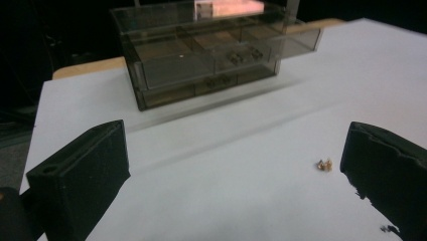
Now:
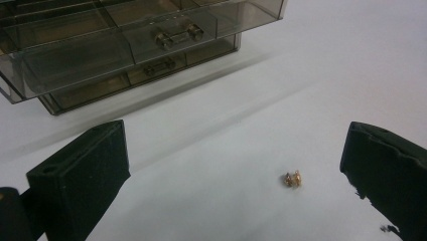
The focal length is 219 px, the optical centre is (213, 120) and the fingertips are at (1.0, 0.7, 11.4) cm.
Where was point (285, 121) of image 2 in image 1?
[318, 126]
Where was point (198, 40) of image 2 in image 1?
[258, 61]
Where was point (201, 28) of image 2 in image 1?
[261, 52]
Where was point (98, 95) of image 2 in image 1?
[171, 100]
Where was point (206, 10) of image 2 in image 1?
[263, 41]
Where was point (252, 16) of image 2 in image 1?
[291, 49]
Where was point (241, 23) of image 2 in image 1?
[281, 53]
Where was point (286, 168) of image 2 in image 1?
[320, 157]
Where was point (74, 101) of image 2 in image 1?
[155, 102]
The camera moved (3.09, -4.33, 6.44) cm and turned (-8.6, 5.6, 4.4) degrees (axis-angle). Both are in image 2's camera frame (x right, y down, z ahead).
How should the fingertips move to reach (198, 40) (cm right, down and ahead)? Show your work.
Same point in image 1: (258, 61)
Lens distortion: small
With the camera's turn undone = (258, 61) rotated by (8.6, -5.6, -4.4) degrees = (232, 22)
Parallax in x = 232 - 198 = 34 px
Pixels from centre = 232 - 213 = 19 px
Depth = (focal length * move right - pixels from centre * move ahead) / parallax = (219 * 3.09 - 19 * 6.44) / 34 = (676.71 - 122.36) / 34 = 554.35 / 34 = 16.3 cm
Right of the camera = (x - centre x) * depth / focal length = (198 - 213) * 16.3 / 219 = -1.1 cm
Down from the camera = (y - centre y) * depth / focal length = (40 - 120) * 16.3 / 219 = -6.0 cm
From the fingertips = (right, down, depth) - fingertips = (-1.1, -6.0, 16.3) - (1.0, 0.7, 11.4) = (-2.1, -6.7, 4.9) cm
Between the fingers? no
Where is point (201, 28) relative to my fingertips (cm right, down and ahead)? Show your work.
Same point in image 1: (261, 52)
Lens distortion: small
With the camera's turn undone = (261, 52) rotated by (8.6, -5.6, -4.4) degrees = (234, 12)
Parallax in x = 234 - 201 = 33 px
Pixels from centre = 234 - 213 = 21 px
Depth = (focal length * move right - pixels from centre * move ahead) / parallax = (219 * 3.09 - 21 * 6.44) / 33 = (676.71 - 135.24) / 33 = 541.47 / 33 = 16.4 cm
Right of the camera = (x - centre x) * depth / focal length = (201 - 213) * 16.4 / 219 = -0.9 cm
Down from the camera = (y - centre y) * depth / focal length = (28 - 120) * 16.4 / 219 = -6.9 cm
From the fingertips = (right, down, depth) - fingertips = (-0.9, -6.9, 16.4) - (1.0, 0.7, 11.4) = (-1.9, -7.6, 5.0) cm
Between the fingers? no
